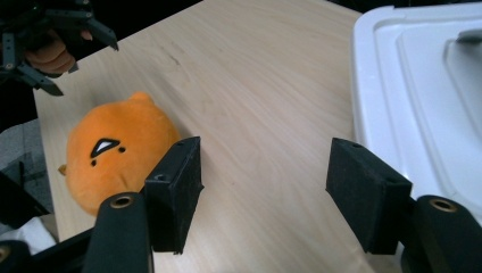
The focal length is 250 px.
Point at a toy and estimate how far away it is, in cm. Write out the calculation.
Location: (124, 134)
Edge pixels: (69, 190), (160, 109)
Size in the image = √((160 − 69)² + (190 − 109)²) = 122 px
Actual size ≈ 11.9 cm
Depth = focal length × actual size ÷ size in the image = 250 × 11.9 ÷ 122 = 24.4 cm
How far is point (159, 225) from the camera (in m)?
0.071
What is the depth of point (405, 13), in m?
0.223
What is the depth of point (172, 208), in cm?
6.9
